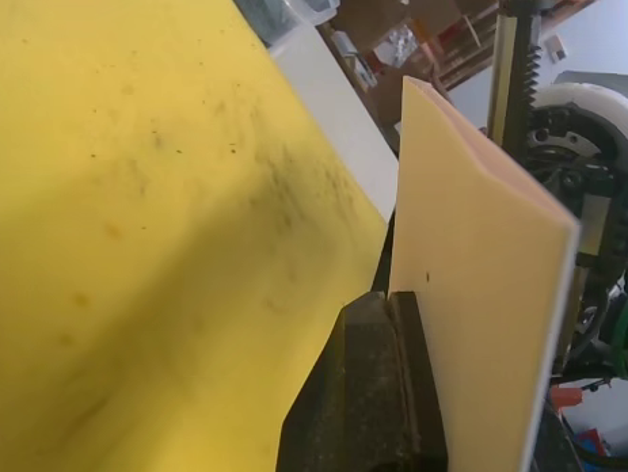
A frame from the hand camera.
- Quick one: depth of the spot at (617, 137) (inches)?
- 6 in
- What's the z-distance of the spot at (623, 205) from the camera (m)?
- 0.15 m
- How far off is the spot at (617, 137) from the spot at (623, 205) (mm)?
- 26 mm
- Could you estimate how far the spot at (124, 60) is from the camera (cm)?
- 25 cm
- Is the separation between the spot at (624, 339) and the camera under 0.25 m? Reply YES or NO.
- NO
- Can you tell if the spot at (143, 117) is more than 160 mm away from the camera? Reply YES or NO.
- YES
